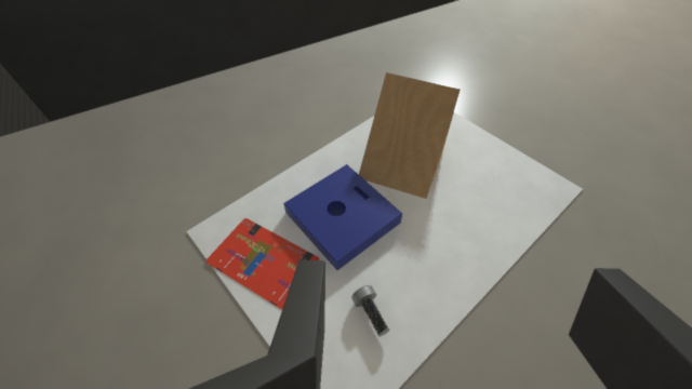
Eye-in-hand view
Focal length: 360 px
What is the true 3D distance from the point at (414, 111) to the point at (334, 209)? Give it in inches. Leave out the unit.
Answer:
4.8
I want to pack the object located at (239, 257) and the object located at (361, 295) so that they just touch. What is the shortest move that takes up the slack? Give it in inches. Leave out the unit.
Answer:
1.7
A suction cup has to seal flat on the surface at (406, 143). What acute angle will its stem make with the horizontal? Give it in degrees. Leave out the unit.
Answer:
43
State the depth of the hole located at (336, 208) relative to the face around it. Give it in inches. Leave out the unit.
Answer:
0.4
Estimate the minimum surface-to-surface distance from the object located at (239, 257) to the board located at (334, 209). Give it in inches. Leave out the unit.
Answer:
0.2
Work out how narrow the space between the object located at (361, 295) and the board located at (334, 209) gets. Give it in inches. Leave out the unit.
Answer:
1.1
